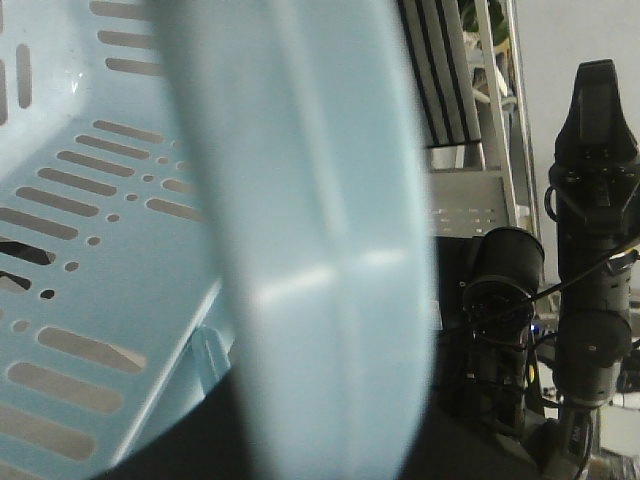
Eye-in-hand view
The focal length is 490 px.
Would you say point 577,372 or point 623,184 is farther from the camera?
[A] point 623,184
[B] point 577,372
-> B
Length of the straight line joining point 62,93 and point 577,372?
[A] 44.5 cm
[B] 89.3 cm
[C] 179.3 cm
[D] 22.2 cm
-> A
What distance is point 374,125 from the camera at?
[A] 6.0 cm
[B] 3.2 cm
-> A
What's the depth to point 100,424?
[A] 19.1 cm
[B] 29.9 cm
-> A
How far is point 623,184 to point 100,424?
[A] 35.6 cm
[B] 64.8 cm
-> A
What distance separates point 601,122 from point 156,270?
[A] 30.7 cm
[B] 57.7 cm
-> A
What is the distance between the camera and point 156,270?
[A] 24.7 cm
[B] 53.6 cm
[C] 116.3 cm
[D] 11.4 cm
-> A
Is the camera more than 23 cm away from point 62,93?
[A] Yes
[B] No
-> A
